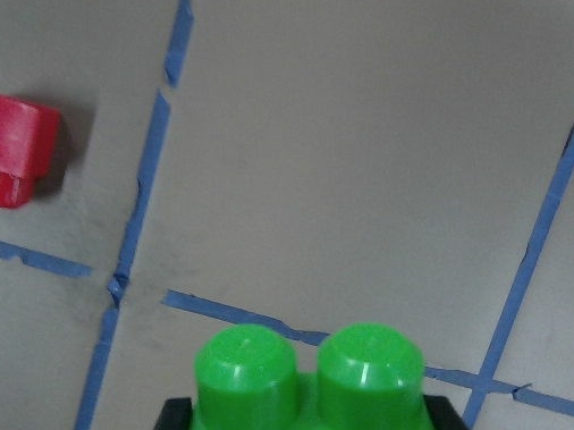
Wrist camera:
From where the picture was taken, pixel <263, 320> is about 13 inches away.
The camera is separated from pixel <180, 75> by 12 inches.
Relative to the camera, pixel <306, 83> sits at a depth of 12 inches.
